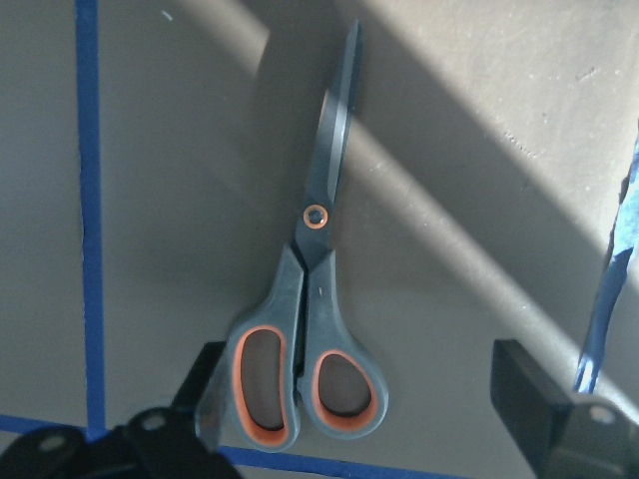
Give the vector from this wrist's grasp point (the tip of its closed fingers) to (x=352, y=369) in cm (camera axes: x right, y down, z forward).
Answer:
(0.0, 2.3, 5.9)

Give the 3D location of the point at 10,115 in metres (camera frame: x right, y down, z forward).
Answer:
(-0.144, -0.056, 0.210)

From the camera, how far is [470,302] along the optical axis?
214 mm

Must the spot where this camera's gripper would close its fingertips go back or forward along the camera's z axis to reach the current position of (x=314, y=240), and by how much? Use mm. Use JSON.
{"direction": "forward", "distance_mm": 47}

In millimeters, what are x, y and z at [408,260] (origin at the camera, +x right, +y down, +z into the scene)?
(37, 10, 212)

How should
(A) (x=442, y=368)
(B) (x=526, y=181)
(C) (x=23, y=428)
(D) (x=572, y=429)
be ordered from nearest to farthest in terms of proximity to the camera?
(D) (x=572, y=429), (B) (x=526, y=181), (A) (x=442, y=368), (C) (x=23, y=428)

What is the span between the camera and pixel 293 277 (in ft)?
0.673

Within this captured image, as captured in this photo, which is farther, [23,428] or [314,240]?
[23,428]

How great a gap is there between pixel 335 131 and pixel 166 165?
7.8 cm

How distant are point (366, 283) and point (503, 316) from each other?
6.5 cm

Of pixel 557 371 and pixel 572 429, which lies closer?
pixel 572 429

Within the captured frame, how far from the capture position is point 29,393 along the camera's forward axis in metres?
0.240

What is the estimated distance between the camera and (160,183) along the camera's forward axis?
0.697ft

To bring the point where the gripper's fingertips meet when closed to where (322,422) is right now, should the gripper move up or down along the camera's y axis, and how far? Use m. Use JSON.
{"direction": "down", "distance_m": 0.047}

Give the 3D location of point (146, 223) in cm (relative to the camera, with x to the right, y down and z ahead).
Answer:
(-8.4, -0.7, 21.7)

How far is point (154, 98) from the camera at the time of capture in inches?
8.06

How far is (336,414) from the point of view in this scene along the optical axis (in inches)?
8.79

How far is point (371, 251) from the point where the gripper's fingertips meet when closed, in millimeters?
63

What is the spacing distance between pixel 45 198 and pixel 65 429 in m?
0.153

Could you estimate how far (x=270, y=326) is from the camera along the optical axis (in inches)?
8.21

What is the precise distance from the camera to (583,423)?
0.097m

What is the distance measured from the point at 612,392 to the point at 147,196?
23.5 cm

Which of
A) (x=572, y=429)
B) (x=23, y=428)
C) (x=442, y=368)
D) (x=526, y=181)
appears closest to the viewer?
(x=572, y=429)

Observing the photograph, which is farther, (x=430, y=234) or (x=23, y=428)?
(x=23, y=428)

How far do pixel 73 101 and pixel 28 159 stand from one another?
0.036 metres

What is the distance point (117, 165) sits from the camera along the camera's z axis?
21.2cm

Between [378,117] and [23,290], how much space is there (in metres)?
0.190
